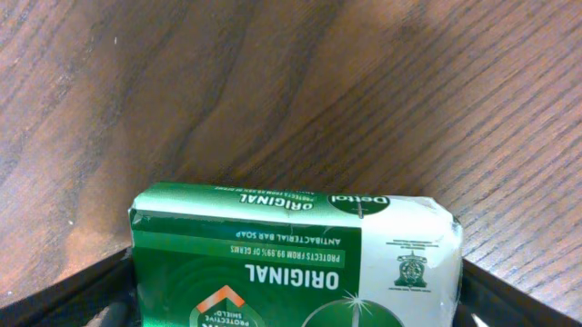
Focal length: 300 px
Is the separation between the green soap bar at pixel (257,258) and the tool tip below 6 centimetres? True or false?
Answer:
True
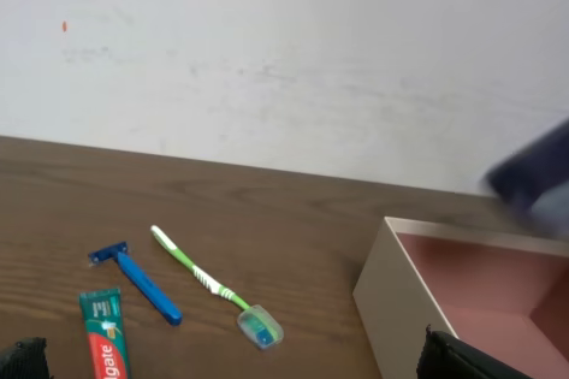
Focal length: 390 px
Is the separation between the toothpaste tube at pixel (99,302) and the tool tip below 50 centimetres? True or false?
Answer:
True
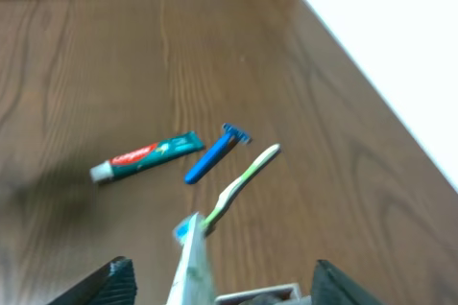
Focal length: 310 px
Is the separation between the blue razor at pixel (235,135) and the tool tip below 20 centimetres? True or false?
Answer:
False
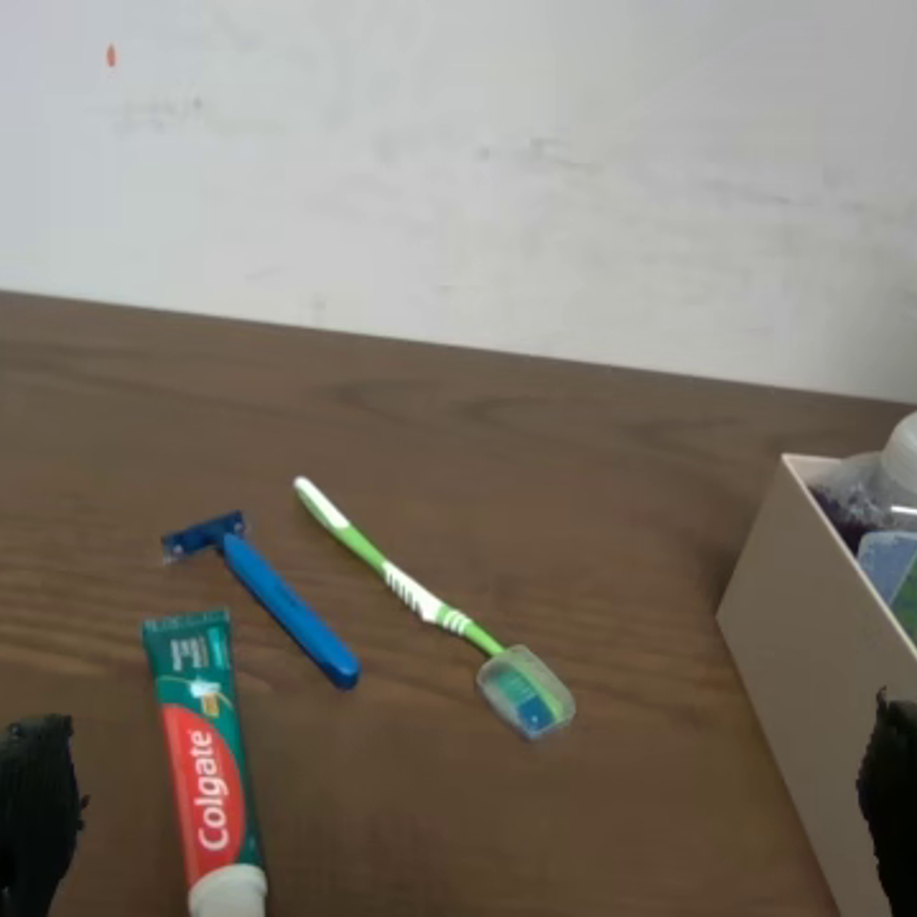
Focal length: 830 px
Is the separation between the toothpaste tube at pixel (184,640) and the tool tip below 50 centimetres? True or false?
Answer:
True
